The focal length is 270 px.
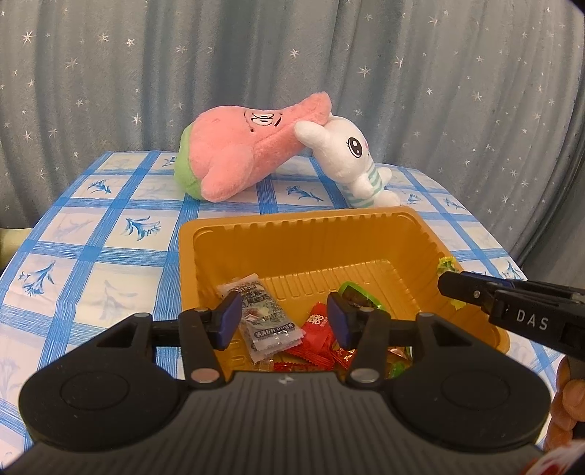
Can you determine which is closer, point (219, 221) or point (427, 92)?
point (219, 221)

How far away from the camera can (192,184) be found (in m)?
0.36

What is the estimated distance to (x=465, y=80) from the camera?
21.51 inches

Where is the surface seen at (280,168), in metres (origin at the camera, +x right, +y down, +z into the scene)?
(-0.010, -0.121, 0.516)

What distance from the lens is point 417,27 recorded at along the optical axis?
1.554ft

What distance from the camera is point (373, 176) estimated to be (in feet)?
1.27

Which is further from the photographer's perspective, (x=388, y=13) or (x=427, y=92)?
(x=427, y=92)

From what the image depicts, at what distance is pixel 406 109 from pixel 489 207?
621 mm

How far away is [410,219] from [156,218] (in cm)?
33.1

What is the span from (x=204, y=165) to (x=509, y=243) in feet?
4.06

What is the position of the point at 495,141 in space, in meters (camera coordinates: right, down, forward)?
(0.763, -0.326, 0.730)

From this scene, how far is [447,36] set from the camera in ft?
1.57

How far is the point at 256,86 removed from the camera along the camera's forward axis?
55.8 cm

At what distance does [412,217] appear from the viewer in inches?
12.06

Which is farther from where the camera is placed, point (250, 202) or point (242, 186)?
point (250, 202)

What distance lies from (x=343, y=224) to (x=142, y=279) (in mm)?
225

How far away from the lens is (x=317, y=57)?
0.45 m

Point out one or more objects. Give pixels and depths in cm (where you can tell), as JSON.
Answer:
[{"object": "grey-and-clear packet", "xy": [267, 318]}, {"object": "pink star plush", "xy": [245, 157], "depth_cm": 33.2}, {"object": "orange plastic tray", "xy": [311, 234], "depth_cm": 27.9}, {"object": "white bunny plush", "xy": [351, 161], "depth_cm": 34.6}]
